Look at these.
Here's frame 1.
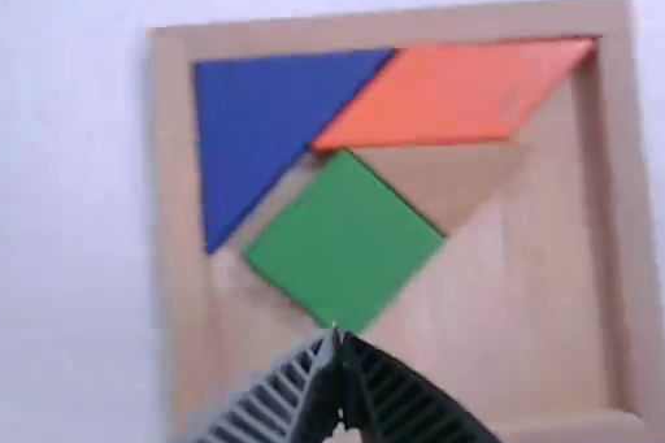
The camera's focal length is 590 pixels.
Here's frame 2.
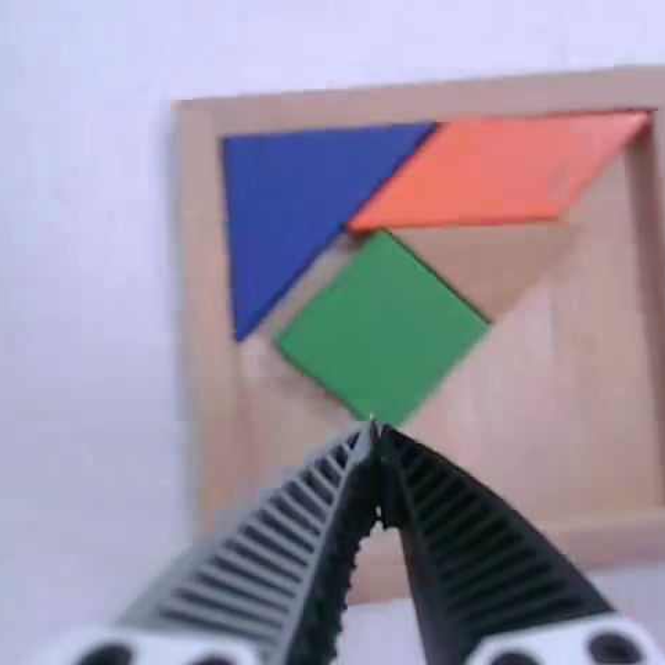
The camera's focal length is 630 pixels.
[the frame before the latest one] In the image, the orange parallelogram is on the right.
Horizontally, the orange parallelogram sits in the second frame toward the right.
